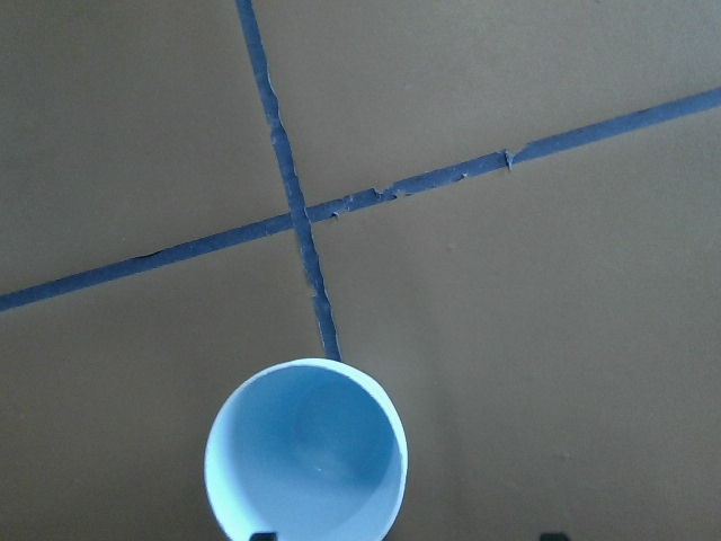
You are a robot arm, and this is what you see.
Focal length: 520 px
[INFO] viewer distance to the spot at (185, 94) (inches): 12.8
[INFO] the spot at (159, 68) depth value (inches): 13.0
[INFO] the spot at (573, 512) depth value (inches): 10.8
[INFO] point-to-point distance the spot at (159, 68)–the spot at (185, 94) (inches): 1.0
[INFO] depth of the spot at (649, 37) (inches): 11.7
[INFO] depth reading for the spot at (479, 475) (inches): 11.1
